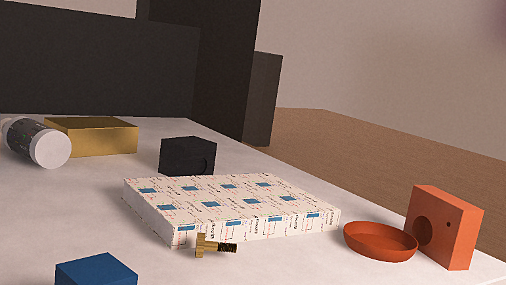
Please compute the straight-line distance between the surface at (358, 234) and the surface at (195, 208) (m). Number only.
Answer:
0.20
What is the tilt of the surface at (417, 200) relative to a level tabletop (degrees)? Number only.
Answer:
90
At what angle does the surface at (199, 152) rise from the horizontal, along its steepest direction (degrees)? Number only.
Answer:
90
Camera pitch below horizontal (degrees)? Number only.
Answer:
12
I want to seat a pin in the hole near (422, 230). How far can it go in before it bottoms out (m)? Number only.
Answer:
0.02
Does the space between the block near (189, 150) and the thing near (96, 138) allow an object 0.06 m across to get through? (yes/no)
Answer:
Yes
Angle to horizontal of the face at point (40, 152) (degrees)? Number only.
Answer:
90
